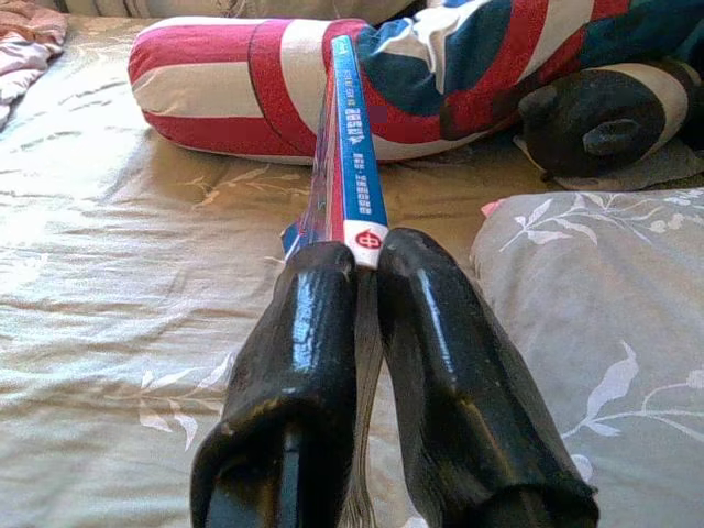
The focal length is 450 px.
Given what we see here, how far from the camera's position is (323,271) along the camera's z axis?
73 mm

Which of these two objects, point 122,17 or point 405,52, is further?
point 122,17

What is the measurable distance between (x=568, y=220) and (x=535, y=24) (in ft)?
0.98

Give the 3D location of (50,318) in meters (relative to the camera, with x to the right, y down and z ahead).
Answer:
(-0.346, 0.068, 0.520)

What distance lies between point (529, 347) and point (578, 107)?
1.148 feet

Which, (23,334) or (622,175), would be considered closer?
(23,334)

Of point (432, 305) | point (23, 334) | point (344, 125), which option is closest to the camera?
point (432, 305)

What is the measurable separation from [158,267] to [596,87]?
0.62 metres

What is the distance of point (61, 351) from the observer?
486 mm

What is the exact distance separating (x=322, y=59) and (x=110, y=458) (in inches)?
20.86

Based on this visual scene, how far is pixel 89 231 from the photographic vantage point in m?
0.64

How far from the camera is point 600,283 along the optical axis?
403 mm

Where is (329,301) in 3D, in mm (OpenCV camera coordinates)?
(-2, 6, 67)

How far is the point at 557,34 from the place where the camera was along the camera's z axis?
587 millimetres

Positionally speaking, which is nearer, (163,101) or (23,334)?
(23,334)

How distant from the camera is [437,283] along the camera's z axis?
0.07 m

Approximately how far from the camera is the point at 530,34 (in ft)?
1.93

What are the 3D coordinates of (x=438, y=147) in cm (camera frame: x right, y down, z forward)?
(14.3, -17.3, 67.8)

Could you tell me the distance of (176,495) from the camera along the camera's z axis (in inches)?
14.82

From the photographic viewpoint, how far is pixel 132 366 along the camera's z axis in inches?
18.52

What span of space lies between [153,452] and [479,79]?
596 mm

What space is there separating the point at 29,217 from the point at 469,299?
2.523ft

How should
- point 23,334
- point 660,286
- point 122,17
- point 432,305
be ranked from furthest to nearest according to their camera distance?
point 122,17
point 23,334
point 660,286
point 432,305
